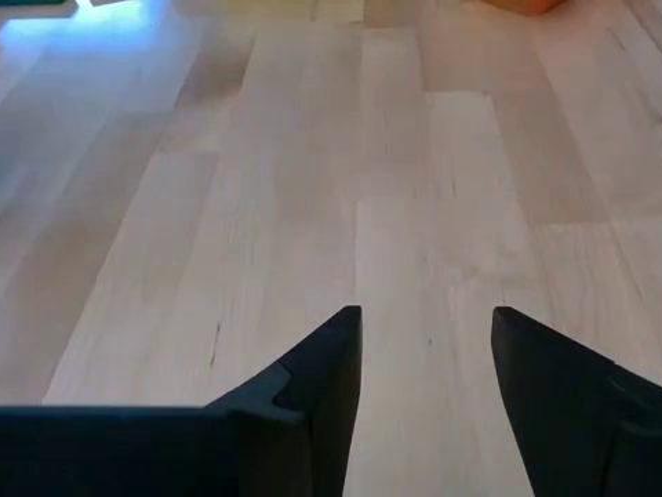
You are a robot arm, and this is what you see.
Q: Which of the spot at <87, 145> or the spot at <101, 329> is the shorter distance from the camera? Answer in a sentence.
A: Looking at the spot at <87, 145> and the spot at <101, 329>, the camera sits closer to the spot at <101, 329>.
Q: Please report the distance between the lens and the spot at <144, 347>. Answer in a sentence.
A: The distance between the lens and the spot at <144, 347> is 222 mm.
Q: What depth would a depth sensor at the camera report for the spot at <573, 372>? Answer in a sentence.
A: In camera coordinates, the spot at <573, 372> has a depth of 67 mm.
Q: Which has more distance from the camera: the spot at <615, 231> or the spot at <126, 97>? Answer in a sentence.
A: In this photo, of the spot at <126, 97> and the spot at <615, 231>, the more distant one is the spot at <126, 97>.
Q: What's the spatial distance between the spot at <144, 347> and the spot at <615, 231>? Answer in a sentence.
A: The spot at <144, 347> and the spot at <615, 231> sit about 250 mm from each other.
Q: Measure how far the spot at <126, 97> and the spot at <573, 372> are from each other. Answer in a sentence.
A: A straight line from the spot at <126, 97> to the spot at <573, 372> would be 375 mm long.
